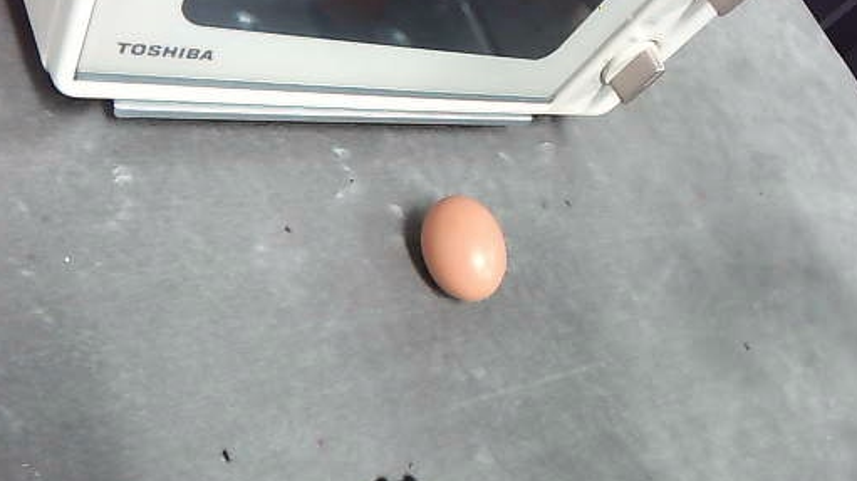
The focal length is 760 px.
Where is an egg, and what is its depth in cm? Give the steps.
Location: (463, 247)
Edge pixels: (463, 196), (463, 300)
Size in pixels = 300 - 196 = 104 px
Physical size ~ 5.6 cm
Depth = focal length * physical size / size in pixels = 760 * 5.6 / 104 = 40.9 cm
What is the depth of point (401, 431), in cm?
35.8
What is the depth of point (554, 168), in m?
0.52
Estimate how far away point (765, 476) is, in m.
0.48
